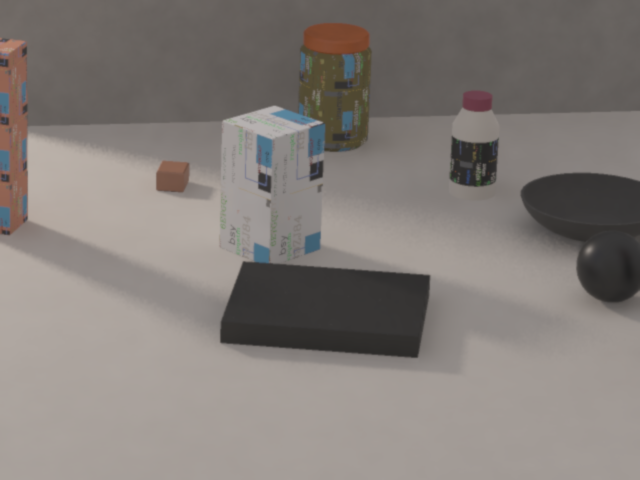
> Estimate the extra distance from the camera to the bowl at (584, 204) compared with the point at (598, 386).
approximately 0.39 m
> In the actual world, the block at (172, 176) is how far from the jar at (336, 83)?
approximately 0.22 m
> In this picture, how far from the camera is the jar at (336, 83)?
approximately 2.74 m
